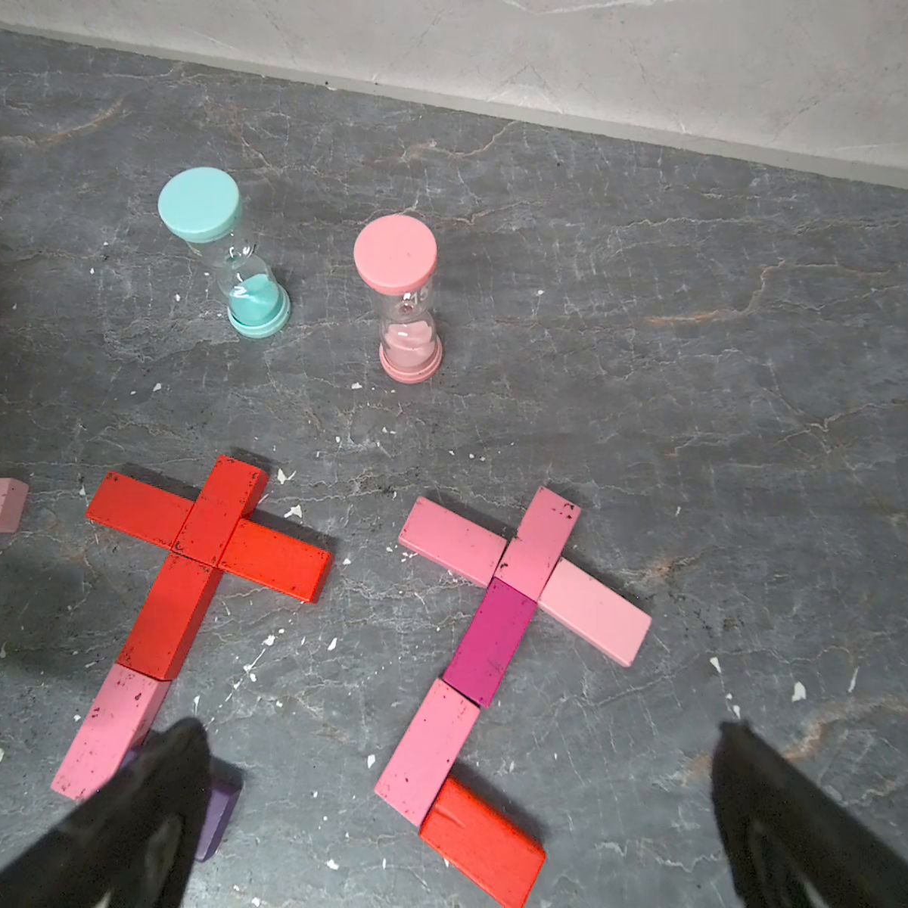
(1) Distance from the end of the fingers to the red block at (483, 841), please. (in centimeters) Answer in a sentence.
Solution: Right now, the red block at (483, 841) is 21 centimeters from the gripper tips.
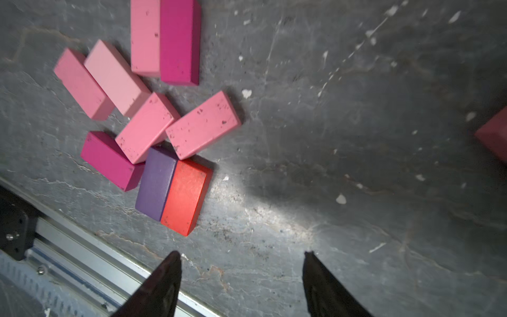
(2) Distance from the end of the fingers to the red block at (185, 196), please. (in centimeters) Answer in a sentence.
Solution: Right now, the red block at (185, 196) is 8 centimeters from the gripper tips.
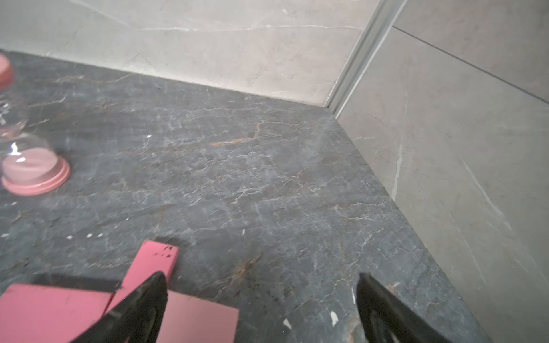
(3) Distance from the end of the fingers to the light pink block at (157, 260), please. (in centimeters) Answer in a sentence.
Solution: Right now, the light pink block at (157, 260) is 11 centimeters from the gripper tips.
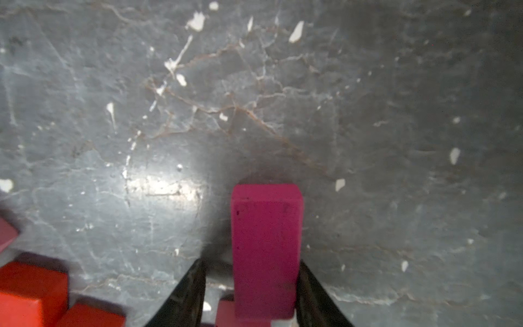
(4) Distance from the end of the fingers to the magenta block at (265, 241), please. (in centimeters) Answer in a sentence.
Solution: Right now, the magenta block at (265, 241) is 3 centimeters from the gripper tips.
